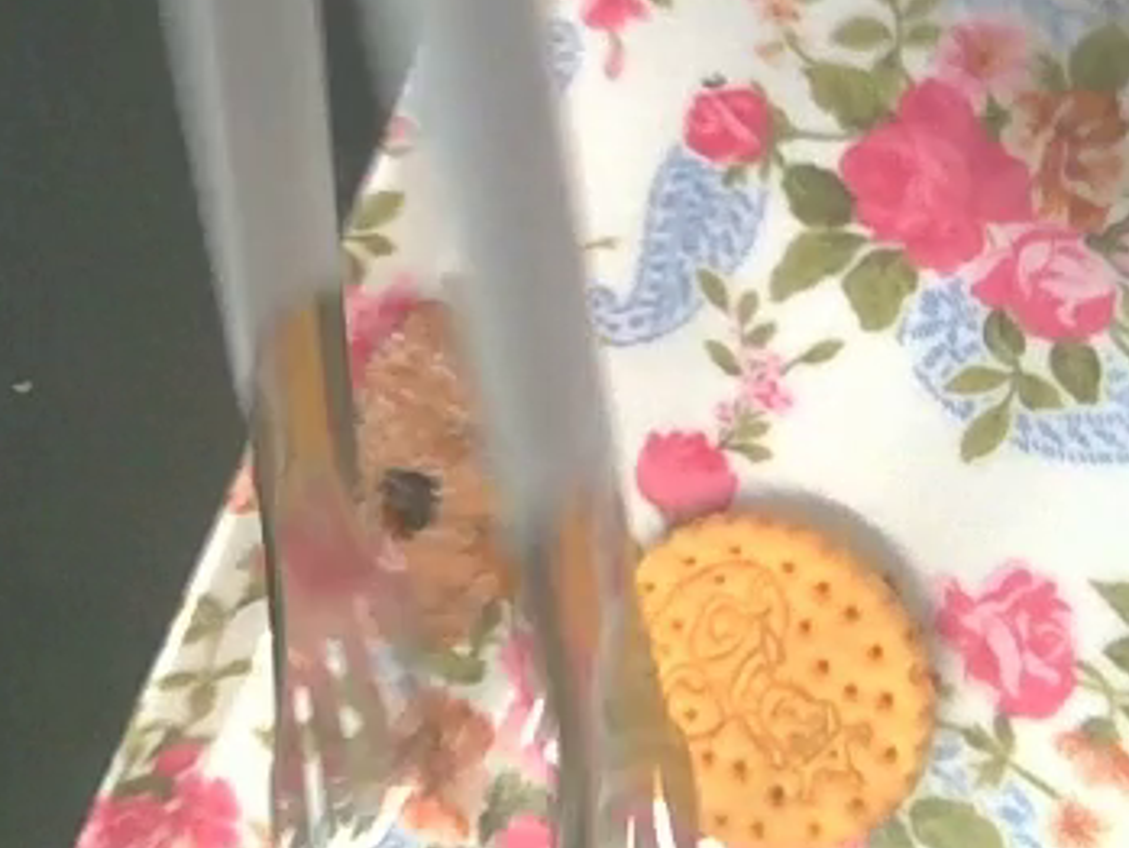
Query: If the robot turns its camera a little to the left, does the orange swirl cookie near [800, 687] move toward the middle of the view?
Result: no
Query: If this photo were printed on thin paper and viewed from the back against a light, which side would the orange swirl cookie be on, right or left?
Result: left
